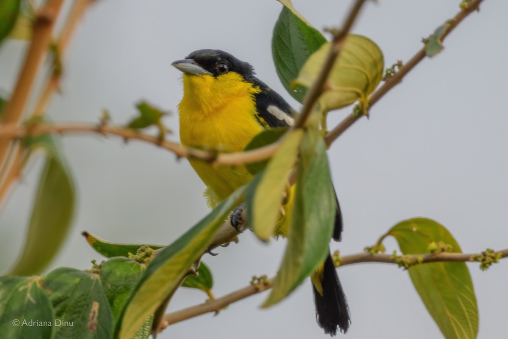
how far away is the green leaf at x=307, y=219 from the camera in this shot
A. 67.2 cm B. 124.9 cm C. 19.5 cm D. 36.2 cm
D. 36.2 cm
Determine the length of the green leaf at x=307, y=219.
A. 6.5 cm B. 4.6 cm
A. 6.5 cm
